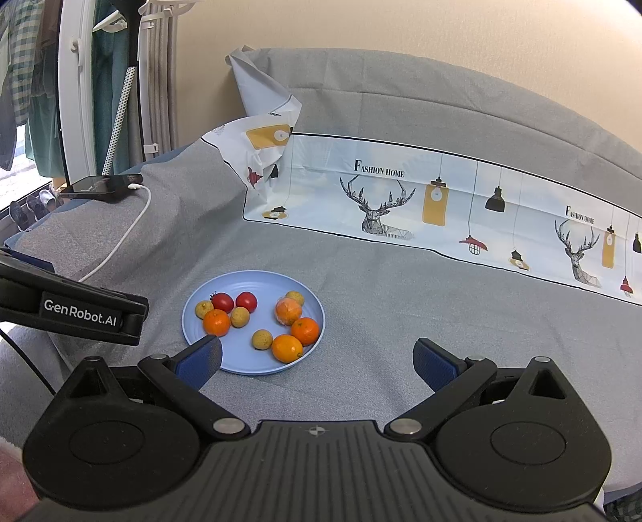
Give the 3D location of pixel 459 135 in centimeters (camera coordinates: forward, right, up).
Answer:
(63.5, 34.7, 33.0)

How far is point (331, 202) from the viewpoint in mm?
753

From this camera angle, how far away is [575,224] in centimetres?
61.2

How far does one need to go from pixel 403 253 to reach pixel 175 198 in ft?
1.470

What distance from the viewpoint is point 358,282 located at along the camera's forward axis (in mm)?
525

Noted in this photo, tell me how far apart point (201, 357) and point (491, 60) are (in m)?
0.988

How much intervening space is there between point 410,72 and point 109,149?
82.4cm

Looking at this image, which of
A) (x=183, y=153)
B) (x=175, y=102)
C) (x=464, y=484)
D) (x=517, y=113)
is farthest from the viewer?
(x=175, y=102)

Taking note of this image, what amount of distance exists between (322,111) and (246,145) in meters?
0.212

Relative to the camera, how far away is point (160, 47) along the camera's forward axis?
2.367 feet

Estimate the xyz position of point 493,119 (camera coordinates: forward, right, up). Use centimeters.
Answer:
(59.4, 43.8, 37.5)

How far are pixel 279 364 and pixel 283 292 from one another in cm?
13.8

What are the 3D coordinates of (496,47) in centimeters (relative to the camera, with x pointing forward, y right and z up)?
(58.5, 52.3, 65.2)

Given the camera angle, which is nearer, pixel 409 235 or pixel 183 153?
pixel 183 153

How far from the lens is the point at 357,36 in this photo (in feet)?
2.267

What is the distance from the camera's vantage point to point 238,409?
30.6cm

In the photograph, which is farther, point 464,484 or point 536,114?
point 536,114

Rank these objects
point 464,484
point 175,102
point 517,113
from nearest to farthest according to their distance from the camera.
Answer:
point 464,484 → point 517,113 → point 175,102

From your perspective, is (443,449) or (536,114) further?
(536,114)

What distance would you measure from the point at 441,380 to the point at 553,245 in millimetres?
823

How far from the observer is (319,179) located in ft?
2.486

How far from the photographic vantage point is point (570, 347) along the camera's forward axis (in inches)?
15.85

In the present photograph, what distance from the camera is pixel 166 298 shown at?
43.3cm
